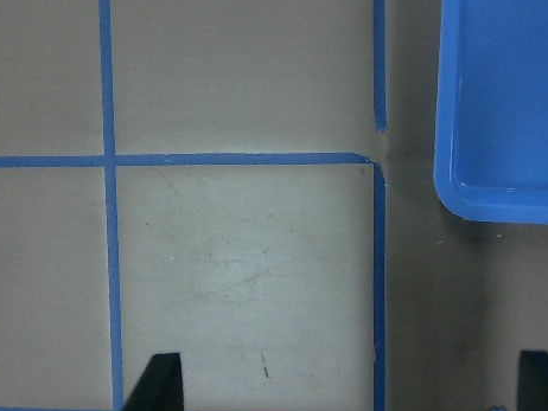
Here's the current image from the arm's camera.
Input: Which side would I find the blue tray located at 546,141 on relative to my fingers, left or right?
Output: Right.
Input: What's the depth of the blue tray located at 546,141 in this frame? Round it.
Output: 18 in.
